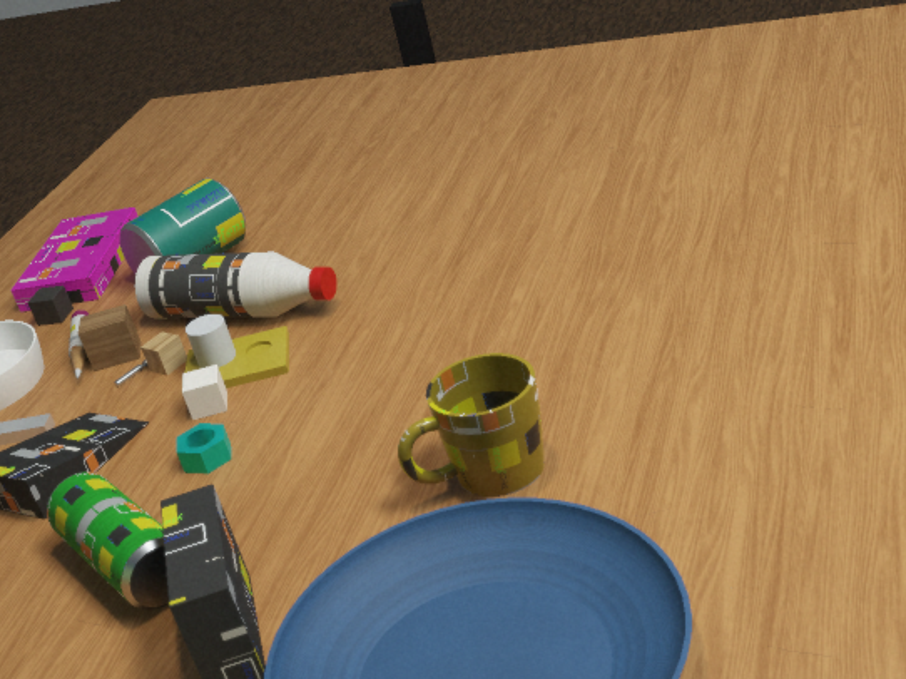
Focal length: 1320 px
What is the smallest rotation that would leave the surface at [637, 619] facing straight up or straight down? ~25°
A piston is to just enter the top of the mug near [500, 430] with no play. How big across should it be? ~2.8 inches
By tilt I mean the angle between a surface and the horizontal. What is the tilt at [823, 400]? ~0°
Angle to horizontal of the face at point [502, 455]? ~84°
